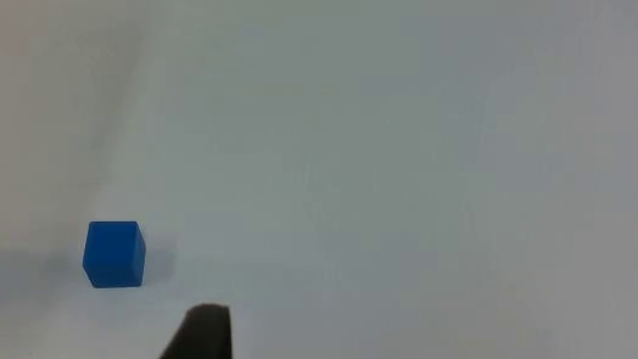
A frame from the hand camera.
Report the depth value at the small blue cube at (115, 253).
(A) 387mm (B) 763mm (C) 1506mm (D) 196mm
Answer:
A
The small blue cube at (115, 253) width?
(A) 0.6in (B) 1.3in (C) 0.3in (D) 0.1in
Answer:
B
